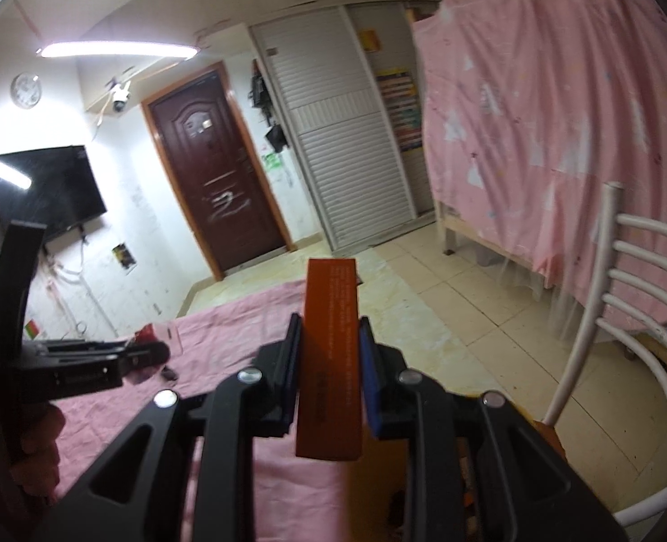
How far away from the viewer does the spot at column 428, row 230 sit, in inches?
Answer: 85.9 in
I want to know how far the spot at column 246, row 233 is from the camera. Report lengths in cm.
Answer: 270.1 cm
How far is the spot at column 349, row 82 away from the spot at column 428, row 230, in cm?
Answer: 133.3 cm
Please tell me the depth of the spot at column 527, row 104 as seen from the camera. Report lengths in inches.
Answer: 29.4 in
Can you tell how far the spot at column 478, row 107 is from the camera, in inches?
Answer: 39.1 in
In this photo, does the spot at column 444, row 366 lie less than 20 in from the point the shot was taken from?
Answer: No
